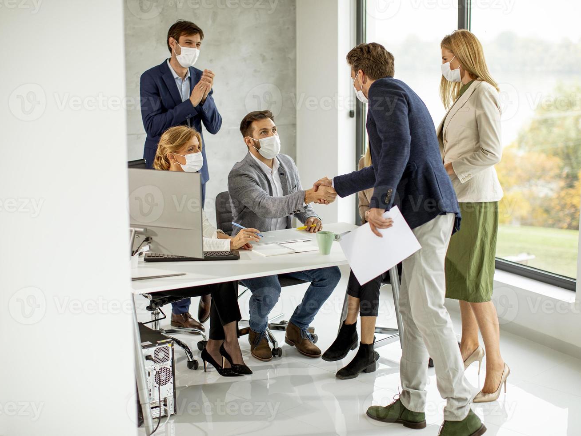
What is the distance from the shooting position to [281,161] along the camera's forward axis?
11.3ft

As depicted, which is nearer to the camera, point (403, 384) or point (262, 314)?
point (403, 384)

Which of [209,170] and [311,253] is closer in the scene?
[311,253]

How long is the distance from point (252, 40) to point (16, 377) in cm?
406

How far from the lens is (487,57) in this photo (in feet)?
12.9

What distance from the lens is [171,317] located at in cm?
382

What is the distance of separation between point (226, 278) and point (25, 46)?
1.23 meters

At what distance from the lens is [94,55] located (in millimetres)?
1438

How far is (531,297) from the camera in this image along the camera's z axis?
3.51 m

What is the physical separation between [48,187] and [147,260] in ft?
3.89

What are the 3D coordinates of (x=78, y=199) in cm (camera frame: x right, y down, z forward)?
(-52, -5, 148)

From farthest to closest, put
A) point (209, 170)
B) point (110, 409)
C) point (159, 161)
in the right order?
point (209, 170) > point (159, 161) > point (110, 409)

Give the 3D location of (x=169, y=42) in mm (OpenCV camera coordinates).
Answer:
(-732, -1059, 3632)

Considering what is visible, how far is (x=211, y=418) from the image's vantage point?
2.65m

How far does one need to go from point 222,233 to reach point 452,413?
1.37 metres

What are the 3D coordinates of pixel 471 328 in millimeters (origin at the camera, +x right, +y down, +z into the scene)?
(886, 541, 2926)

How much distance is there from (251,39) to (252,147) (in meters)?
2.14

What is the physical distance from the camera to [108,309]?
1533mm

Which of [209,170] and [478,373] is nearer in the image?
[478,373]

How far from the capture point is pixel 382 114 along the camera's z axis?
228cm

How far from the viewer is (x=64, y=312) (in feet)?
4.93

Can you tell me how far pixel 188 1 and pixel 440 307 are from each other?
3507 mm

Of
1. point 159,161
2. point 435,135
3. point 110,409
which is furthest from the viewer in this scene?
point 159,161
